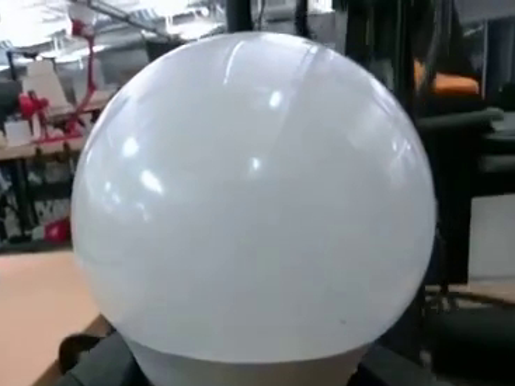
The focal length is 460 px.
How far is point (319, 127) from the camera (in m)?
0.06
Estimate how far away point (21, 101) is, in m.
2.37
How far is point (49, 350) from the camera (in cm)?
63.8
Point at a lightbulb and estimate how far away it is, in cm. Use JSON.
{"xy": [253, 211], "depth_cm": 5.5}
